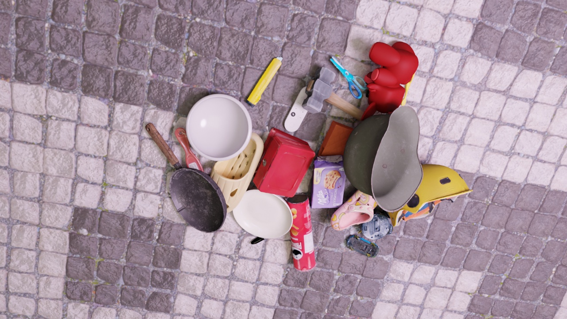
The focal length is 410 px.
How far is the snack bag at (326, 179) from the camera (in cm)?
116.1
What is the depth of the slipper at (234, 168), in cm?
112.5
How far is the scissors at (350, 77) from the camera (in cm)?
108.7
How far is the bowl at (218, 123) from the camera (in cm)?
109.4
